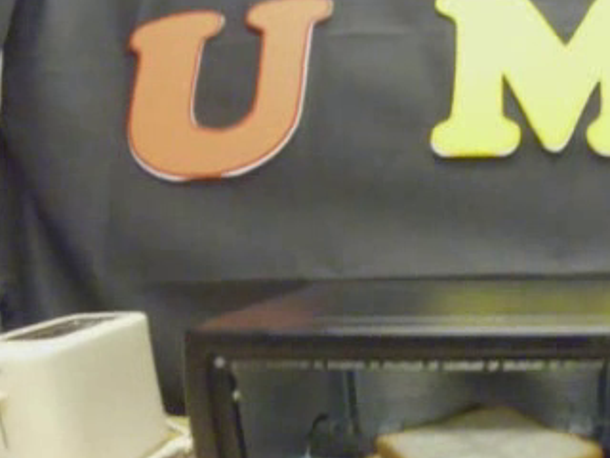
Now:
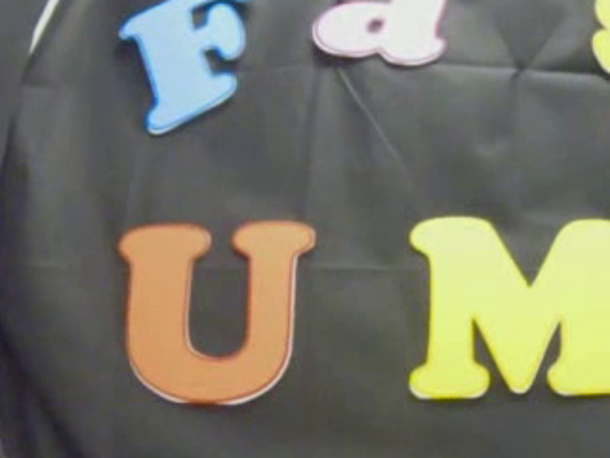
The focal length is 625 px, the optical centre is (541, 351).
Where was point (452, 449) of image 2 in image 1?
[480, 214]
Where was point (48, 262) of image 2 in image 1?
[55, 70]
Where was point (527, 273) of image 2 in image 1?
[561, 34]
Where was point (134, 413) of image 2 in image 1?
[130, 201]
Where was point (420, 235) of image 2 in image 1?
[445, 1]
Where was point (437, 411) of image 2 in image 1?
[462, 174]
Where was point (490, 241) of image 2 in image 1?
[522, 5]
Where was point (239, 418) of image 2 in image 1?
[241, 192]
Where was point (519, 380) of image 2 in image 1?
[554, 138]
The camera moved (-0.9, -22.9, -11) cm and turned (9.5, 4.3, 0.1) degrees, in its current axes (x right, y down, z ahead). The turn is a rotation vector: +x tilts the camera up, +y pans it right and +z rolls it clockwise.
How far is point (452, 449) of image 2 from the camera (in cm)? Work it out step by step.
In image 1: (480, 214)
Lens distortion: too large to triangulate
Depth ~ 88.2 cm
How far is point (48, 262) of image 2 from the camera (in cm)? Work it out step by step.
In image 1: (55, 70)
Lens distortion: too large to triangulate
Depth ~ 78.5 cm
